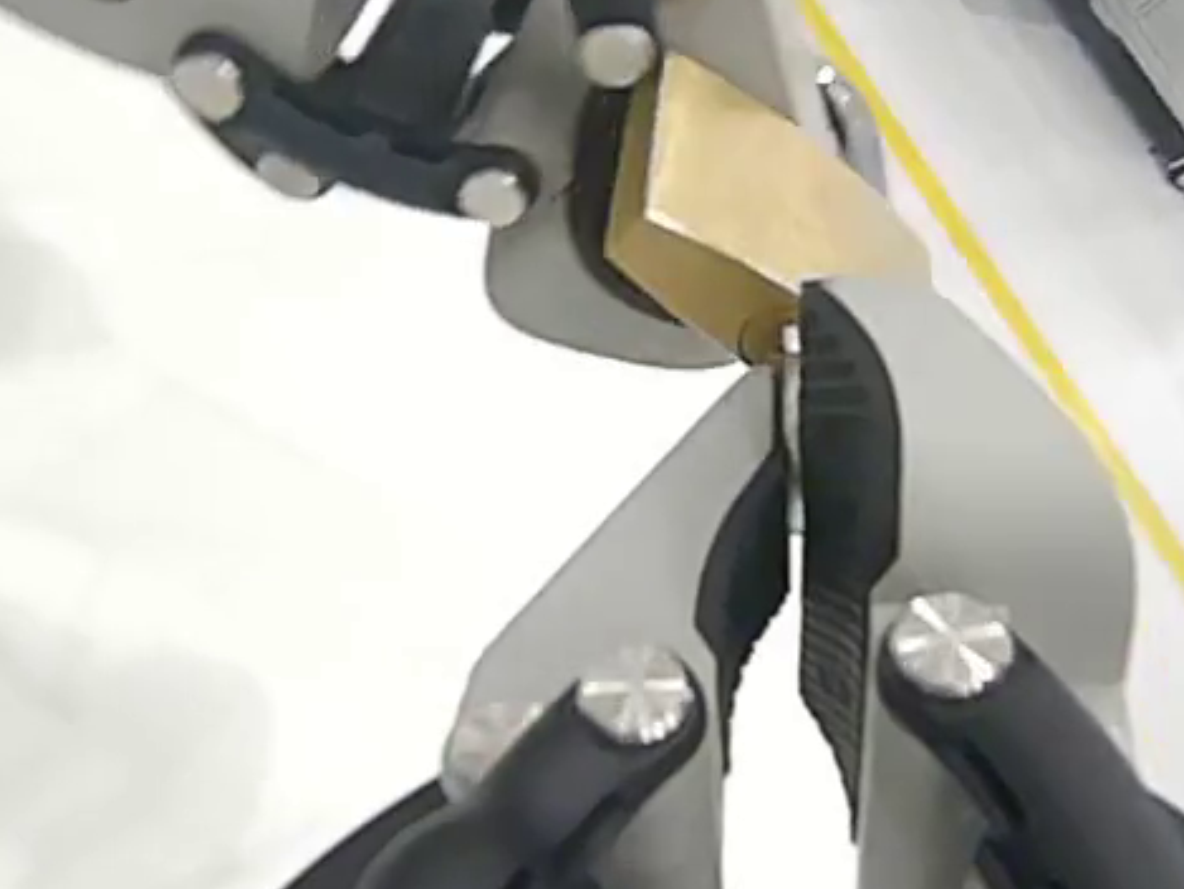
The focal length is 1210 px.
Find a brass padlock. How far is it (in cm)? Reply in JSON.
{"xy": [743, 226], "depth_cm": 14.3}
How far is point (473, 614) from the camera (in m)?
0.34
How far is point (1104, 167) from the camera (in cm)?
296.2
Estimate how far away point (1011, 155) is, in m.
2.63
